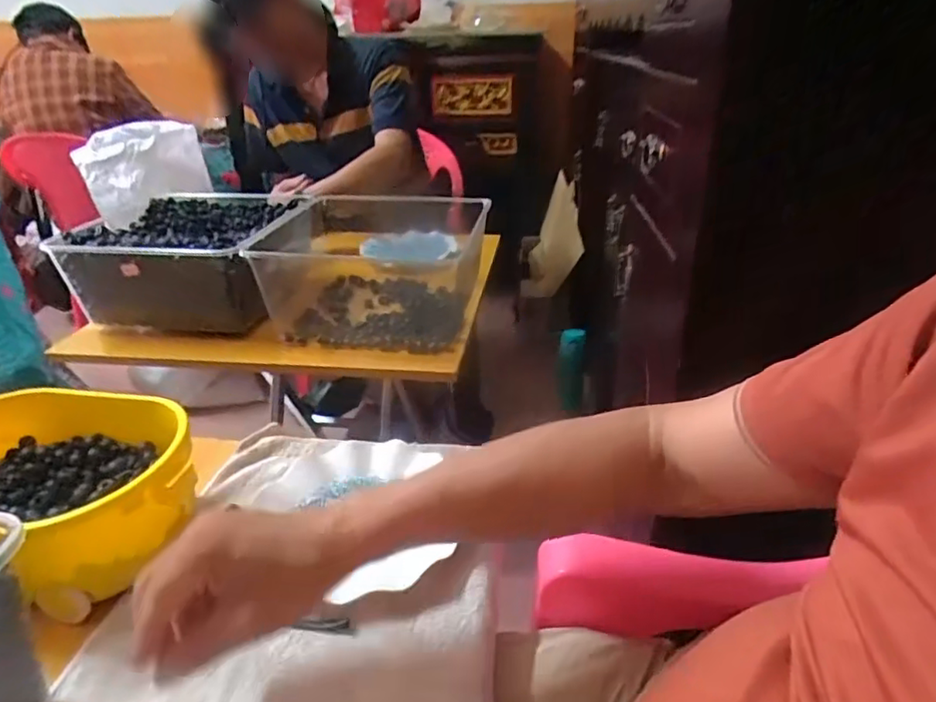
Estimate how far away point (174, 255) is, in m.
0.884
